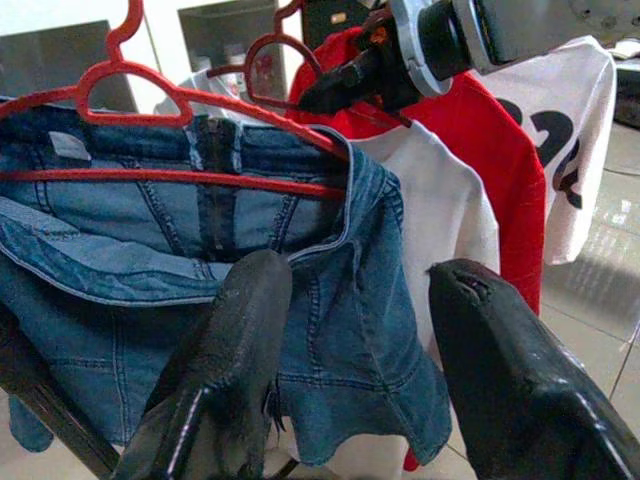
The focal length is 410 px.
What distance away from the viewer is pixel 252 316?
0.07 meters

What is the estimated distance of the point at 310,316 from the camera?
33.7 centimetres

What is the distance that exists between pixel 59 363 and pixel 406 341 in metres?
0.29

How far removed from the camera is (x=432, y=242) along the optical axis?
13.96 inches

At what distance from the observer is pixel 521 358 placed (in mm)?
62

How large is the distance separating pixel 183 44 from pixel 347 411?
70.4 cm

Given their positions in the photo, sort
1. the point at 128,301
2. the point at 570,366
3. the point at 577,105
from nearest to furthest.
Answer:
the point at 570,366
the point at 128,301
the point at 577,105

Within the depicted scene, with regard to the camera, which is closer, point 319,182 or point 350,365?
point 319,182

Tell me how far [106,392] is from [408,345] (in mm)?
274

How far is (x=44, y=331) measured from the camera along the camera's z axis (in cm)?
31.5

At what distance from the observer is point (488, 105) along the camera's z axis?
15.22 inches

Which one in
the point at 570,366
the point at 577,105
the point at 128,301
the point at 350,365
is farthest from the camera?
the point at 577,105

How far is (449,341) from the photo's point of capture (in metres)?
0.08

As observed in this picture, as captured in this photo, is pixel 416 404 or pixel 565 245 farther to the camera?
pixel 565 245

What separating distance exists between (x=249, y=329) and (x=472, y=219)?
310 millimetres

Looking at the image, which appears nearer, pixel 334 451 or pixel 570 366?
pixel 570 366

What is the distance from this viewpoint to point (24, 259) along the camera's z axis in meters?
0.24

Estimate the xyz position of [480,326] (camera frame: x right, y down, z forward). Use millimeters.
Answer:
(28, 15, 71)

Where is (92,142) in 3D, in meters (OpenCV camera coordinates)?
(-0.154, -0.068, 0.268)

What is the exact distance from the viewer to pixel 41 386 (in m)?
0.28

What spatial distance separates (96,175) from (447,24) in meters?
0.25

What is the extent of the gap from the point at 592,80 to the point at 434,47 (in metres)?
0.45

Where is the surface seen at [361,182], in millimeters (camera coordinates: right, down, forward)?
(23, -36, 239)
